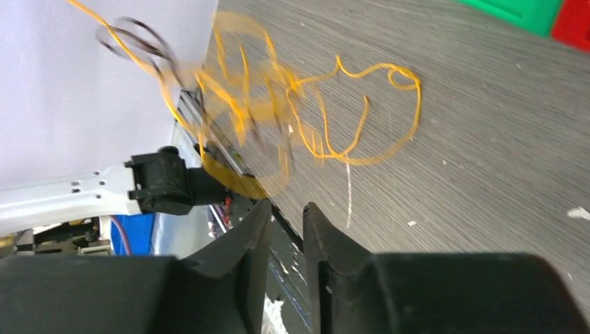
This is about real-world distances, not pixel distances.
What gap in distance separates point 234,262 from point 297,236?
1.038 ft

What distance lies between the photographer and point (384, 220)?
0.905 ft

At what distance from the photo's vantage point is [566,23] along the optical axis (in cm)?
14.6

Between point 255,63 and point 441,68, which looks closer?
point 441,68

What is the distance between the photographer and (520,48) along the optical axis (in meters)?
0.192

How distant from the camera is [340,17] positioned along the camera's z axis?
313 mm

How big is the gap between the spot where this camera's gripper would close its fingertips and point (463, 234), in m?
0.152

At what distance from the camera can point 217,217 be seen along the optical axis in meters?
0.554

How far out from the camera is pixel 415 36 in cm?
24.9

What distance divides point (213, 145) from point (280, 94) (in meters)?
0.212

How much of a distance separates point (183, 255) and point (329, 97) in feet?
1.815

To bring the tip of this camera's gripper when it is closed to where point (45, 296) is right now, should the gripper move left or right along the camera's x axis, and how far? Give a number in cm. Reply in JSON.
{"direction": "left", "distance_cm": 2.3}

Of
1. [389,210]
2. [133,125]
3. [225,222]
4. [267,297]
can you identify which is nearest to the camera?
[389,210]

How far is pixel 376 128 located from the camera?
0.921 ft

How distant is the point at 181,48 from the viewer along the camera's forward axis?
652 mm

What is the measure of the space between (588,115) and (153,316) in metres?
0.233

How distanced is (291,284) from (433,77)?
0.289 m

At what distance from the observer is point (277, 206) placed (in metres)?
0.408

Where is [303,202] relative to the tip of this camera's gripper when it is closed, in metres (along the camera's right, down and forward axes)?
(0.017, 0.020, 0.218)

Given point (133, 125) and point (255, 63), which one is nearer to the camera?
point (255, 63)

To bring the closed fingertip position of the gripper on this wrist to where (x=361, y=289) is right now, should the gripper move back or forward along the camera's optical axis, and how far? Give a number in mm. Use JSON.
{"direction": "back", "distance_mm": 106}

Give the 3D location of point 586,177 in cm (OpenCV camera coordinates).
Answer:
(16.8, 0.4, 16.9)

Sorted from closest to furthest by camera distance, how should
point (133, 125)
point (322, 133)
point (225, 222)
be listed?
point (322, 133) < point (225, 222) < point (133, 125)

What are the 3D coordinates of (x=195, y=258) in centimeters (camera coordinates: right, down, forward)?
(-2.5, 2.3, 7.7)

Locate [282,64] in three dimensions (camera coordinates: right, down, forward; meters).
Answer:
(-0.012, -0.140, 0.395)

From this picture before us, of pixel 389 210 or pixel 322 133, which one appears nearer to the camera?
pixel 389 210

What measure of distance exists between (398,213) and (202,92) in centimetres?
49.0
